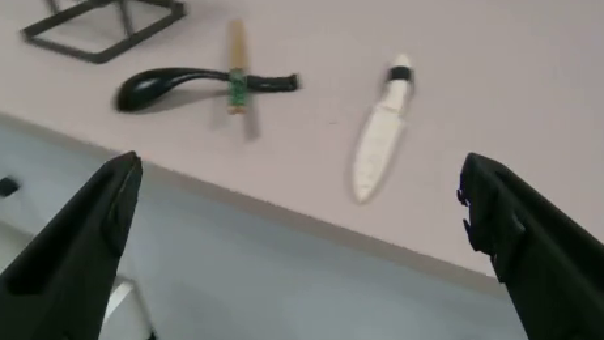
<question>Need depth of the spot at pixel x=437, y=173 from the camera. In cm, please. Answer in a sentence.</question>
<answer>Judging by eye, the spot at pixel x=437, y=173 is 32.5cm from the camera.</answer>
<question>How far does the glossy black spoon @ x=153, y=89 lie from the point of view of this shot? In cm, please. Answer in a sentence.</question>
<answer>The distance from the camera to the glossy black spoon @ x=153, y=89 is 35.6cm.</answer>
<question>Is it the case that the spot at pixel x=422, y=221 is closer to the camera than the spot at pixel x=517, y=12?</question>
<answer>yes</answer>
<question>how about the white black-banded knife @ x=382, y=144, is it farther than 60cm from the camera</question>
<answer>no</answer>
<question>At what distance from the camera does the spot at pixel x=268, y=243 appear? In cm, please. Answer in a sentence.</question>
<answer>The range from the camera to the spot at pixel x=268, y=243 is 34.2cm.</answer>
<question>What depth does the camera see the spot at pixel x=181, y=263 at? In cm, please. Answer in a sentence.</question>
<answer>In camera coordinates, the spot at pixel x=181, y=263 has a depth of 42.8cm.</answer>
